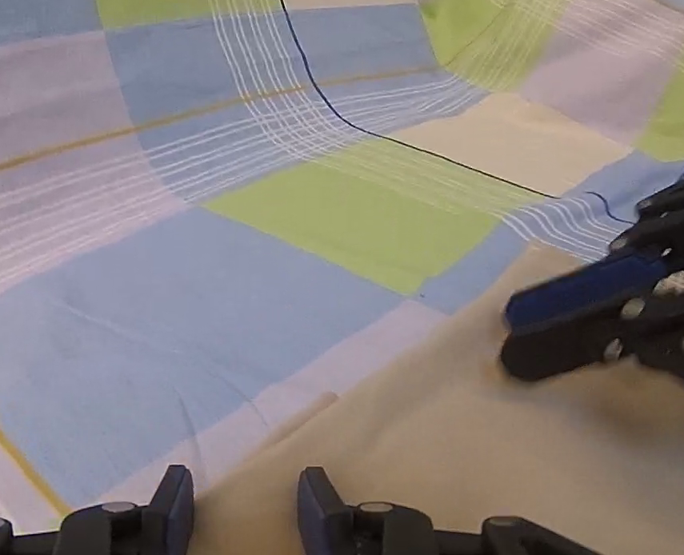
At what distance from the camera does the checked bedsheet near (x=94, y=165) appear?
~33.5 cm.
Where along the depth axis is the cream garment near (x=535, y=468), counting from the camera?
~16.8 cm.
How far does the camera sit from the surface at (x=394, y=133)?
~47.8 cm.
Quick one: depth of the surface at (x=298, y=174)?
~39.6 cm.
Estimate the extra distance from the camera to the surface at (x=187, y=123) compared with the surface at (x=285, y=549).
~24.9 cm.
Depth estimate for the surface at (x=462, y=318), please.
~22.1 cm.
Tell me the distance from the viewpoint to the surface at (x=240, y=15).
~43.2 cm.
